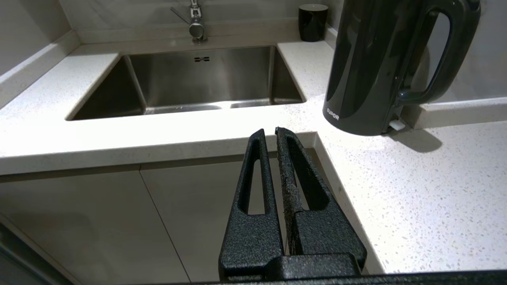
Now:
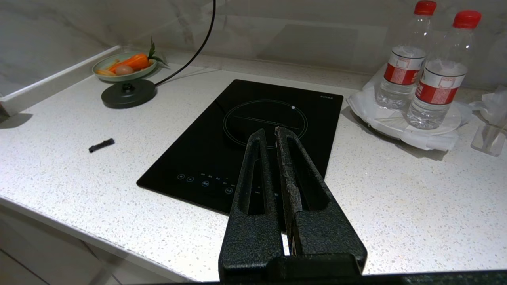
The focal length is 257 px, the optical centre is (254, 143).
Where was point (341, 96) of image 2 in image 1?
hidden
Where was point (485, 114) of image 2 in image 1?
out of view
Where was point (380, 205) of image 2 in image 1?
[470, 179]
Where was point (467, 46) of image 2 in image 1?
out of view
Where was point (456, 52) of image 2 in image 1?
out of view
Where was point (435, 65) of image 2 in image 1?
out of view
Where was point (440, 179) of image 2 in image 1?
out of view
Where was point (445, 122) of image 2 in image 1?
out of view
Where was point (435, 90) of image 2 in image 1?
out of view
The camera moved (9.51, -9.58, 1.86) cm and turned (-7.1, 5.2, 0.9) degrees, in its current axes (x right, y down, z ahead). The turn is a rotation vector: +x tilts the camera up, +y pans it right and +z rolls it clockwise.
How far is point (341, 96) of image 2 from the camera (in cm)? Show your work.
Match in image 1: hidden, so can't triangulate
Depth ≈ 63.7 cm
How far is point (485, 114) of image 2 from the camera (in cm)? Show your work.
Match in image 1: out of view, so can't triangulate
Depth ≈ 54.8 cm
